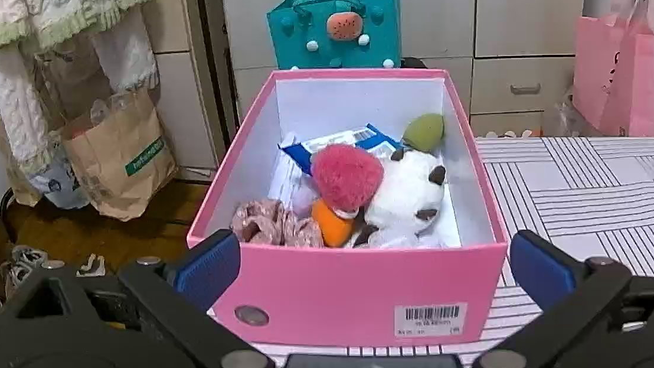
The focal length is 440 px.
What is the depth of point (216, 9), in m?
1.233
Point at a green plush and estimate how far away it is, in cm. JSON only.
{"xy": [424, 130], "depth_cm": 49.6}
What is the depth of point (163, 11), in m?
1.246
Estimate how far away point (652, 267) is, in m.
0.351
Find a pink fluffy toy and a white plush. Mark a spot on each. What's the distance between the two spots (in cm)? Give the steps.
Pink fluffy toy: at (347, 175), depth ≈ 38.0 cm
White plush: at (412, 198), depth ≈ 38.3 cm
Difference in the image plane ≈ 6.1 cm
Depth difference = 38.3 − 38.0 = 0.3 cm
Total distance = √(difference in the image plane² + depth difference²) = √(6.1² + 0.3²) = 6.1 cm
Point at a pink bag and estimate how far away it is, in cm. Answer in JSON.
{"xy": [616, 74], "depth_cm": 88.4}
